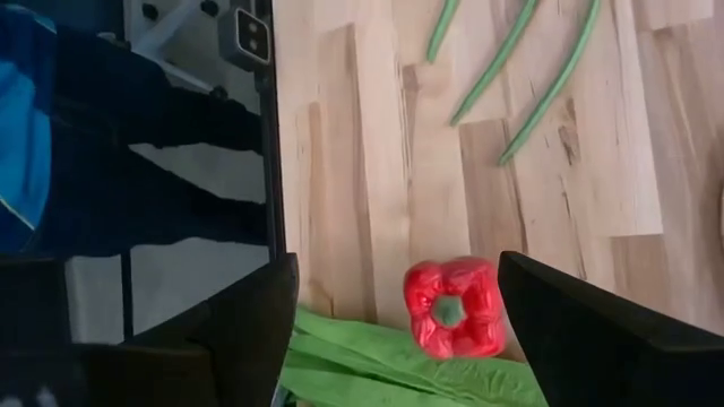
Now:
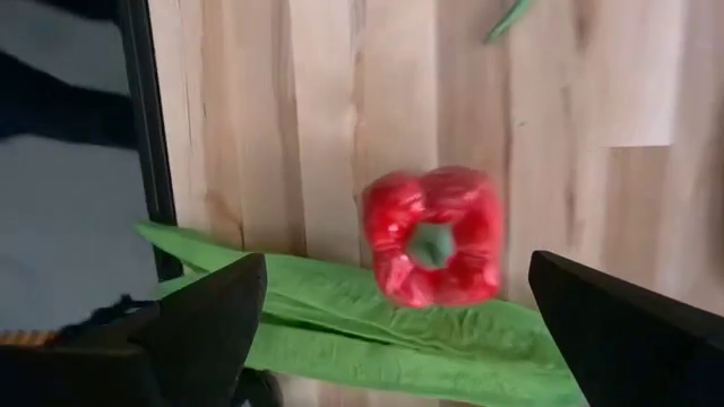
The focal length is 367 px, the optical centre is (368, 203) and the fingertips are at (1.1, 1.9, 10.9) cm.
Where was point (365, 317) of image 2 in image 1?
[415, 371]
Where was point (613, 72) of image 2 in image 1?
[601, 180]
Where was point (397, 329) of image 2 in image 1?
[439, 382]
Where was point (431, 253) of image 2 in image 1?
[449, 317]
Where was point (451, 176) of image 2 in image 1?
[462, 263]
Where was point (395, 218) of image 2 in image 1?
[423, 292]
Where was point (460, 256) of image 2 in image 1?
[469, 319]
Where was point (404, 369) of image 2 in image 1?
out of view
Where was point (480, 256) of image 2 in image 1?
[483, 319]
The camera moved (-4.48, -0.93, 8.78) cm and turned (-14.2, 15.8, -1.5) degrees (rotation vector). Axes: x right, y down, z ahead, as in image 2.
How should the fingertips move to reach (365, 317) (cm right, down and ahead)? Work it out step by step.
Same point in image 1: (415, 371)
Lens distortion: small
Corrected for the turn = (415, 371) rotated by (14.2, -15.8, 1.5) degrees = (310, 270)
Disparity in x = 310 - 365 = -55 px
Pixels from centre = 310 - 368 = -58 px
Depth = (focal length · move right - pixels from centre · move ahead) / disparity = (367 · (-4.48) - (-58) · 8.78) / (-55) = (-1644.16 - (-509.24)) / (-55) = -1134.92 / (-55) = 20.6 cm
Right of the camera = (x - centre x) · depth / focal length = (365 - 368) · 20.6 / 367 = -0.2 cm
Down from the camera = (y - centre y) · depth / focal length = (317 - 203) · 20.6 / 367 = 6.4 cm
From the fingertips = (right, down, depth) - fingertips = (-0.2, 6.4, 20.6) - (1.1, 1.9, 10.9) = (-1.3, 4.5, 9.7) cm
Between the fingers? no
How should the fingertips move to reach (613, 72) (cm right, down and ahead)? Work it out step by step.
Same point in image 1: (601, 180)
Lens distortion: small
Corrected for the turn = (601, 180) rotated by (14.2, -15.8, 1.5) degrees = (485, 98)
Disparity in x = 485 - 613 = -128 px
Pixels from centre = 485 - 368 = 117 px
Depth = (focal length · move right - pixels from centre · move ahead) / disparity = (367 · (-4.48) - 117 · 8.78) / (-128) = (-1644.16 - 1027.26) / (-128) = -2671.42 / (-128) = 20.9 cm
Right of the camera ≈ 14.2 cm
Down from the camera ≈ -7.5 cm
From the fingertips = (right, down, depth) - fingertips = (14.2, -7.5, 20.9) - (1.1, 1.9, 10.9) = (13.1, -9.4, 10.0) cm
Between the fingers? no
